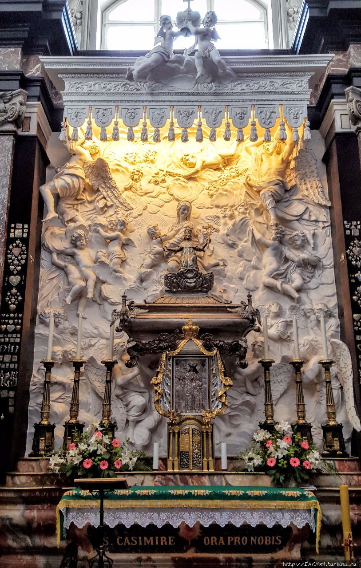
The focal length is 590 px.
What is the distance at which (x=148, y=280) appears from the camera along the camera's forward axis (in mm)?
7145

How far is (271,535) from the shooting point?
5.02m

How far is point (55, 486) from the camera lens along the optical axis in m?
5.53

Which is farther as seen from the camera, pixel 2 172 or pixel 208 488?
pixel 2 172

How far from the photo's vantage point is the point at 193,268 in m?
6.79

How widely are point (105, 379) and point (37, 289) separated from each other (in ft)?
4.41

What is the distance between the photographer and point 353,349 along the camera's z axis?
6.26 m

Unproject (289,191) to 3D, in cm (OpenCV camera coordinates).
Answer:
(136, -115, 739)

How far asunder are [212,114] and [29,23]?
255 centimetres

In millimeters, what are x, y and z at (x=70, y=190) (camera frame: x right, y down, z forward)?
(-1346, -1148, 7230)

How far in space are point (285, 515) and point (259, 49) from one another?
5970mm

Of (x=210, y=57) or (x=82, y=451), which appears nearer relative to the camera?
(x=82, y=451)

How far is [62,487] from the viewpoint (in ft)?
17.9

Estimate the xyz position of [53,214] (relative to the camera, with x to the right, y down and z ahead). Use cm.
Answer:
(-150, -82, 702)

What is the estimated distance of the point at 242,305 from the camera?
636 centimetres

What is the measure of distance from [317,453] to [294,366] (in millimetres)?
1064

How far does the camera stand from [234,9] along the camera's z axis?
30.1ft

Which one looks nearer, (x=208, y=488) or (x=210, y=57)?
(x=208, y=488)

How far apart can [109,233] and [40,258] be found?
89cm

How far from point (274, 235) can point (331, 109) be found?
1.66 metres

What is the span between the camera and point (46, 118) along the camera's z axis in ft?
24.2
